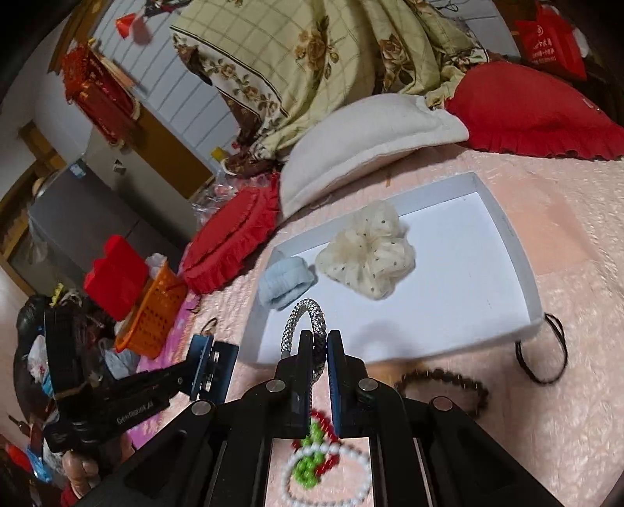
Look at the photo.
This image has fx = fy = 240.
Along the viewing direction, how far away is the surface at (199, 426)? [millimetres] 57 millimetres
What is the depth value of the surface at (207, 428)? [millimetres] 57 millimetres
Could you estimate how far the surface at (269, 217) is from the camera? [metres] 0.470 metres
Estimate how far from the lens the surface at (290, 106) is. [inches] 30.9 inches
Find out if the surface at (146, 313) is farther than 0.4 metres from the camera Yes
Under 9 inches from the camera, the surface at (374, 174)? No
